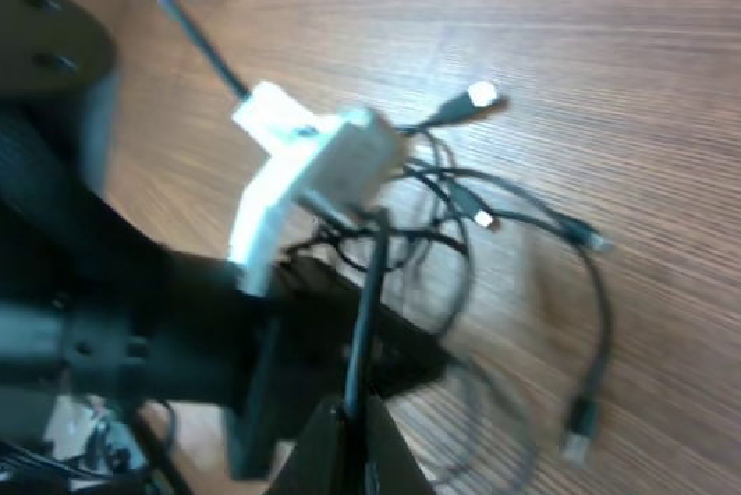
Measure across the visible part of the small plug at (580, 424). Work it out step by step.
Actual size ≈ 3.4 cm
Endpoints: (569, 460), (589, 399)
Size in pixels = √((589 - 569)² + (460 - 399)²) = 64 px
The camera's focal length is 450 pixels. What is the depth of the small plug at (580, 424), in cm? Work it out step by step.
Depth = focal length · actual size / size in pixels = 450 · 3.4 / 64 = 23.9 cm
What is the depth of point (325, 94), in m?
0.395
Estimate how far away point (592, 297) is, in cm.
24.1
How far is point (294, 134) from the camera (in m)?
0.167
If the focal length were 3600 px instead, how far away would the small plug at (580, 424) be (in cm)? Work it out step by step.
Depth = focal length · actual size / size in pixels = 3600 · 3.4 / 64 = 191.2 cm
